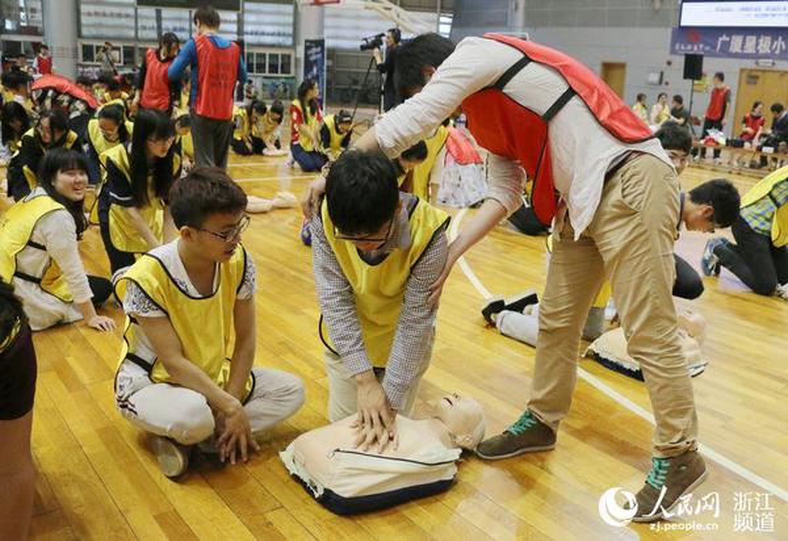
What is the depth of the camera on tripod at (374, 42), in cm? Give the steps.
Edge pixels: (359, 45), (383, 40)
Physical size: about 30.3 cm
Apparent size = sqrt((383 - 359)^2 + (45 - 40)^2) = 25 px
Focal length: about 750 px
Depth = focal length * physical size / apparent size = 750 * 30.3 / 25 = 909.0 cm
